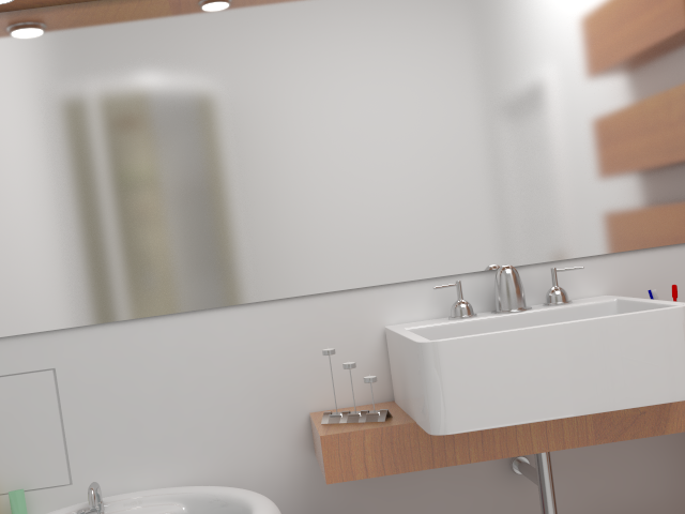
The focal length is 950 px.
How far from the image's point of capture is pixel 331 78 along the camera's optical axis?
2688mm

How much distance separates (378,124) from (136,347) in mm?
926

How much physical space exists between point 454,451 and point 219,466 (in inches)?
27.6

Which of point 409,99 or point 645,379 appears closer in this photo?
point 645,379

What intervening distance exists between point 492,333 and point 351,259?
0.62 meters

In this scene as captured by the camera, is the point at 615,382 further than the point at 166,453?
No

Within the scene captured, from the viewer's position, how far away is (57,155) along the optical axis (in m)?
2.61

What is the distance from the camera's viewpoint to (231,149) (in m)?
2.66

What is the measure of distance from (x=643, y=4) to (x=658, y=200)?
556 mm

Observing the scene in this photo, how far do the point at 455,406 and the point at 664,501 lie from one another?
1.00 metres

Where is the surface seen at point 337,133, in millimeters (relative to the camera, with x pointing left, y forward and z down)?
(15, 2691, -347)

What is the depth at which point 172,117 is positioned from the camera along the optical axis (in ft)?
8.66

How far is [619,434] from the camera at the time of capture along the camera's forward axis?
2.41 meters

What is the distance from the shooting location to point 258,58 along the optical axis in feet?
8.75

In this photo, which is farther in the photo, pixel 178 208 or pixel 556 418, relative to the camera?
pixel 178 208

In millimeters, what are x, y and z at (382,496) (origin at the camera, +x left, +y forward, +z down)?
(-115, 2711, 688)

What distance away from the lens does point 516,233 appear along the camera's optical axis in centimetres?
274

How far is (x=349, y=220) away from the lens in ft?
8.84

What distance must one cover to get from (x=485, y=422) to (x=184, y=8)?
4.57ft

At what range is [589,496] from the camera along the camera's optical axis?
2.77 metres

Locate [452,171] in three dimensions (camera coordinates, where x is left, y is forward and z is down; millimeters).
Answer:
(-309, 2724, -240)
